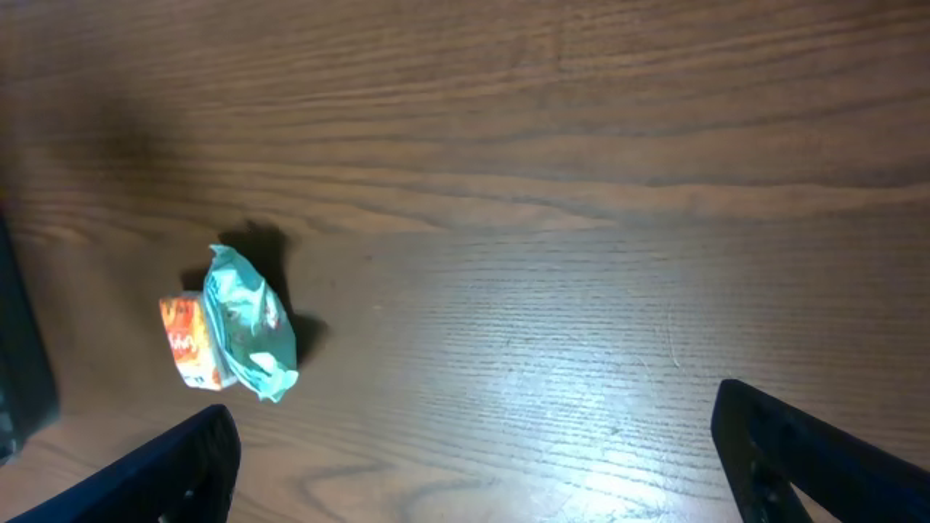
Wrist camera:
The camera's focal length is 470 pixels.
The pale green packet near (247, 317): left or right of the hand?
left
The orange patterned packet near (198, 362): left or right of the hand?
left
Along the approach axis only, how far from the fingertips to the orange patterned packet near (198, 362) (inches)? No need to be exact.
9 inches
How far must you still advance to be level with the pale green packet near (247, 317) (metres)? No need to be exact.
0.21 metres
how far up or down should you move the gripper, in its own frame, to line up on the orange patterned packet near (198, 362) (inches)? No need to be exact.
down by 6 inches
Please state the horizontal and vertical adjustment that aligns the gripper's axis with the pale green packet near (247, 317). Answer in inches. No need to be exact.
left by 6 inches, down by 4 inches
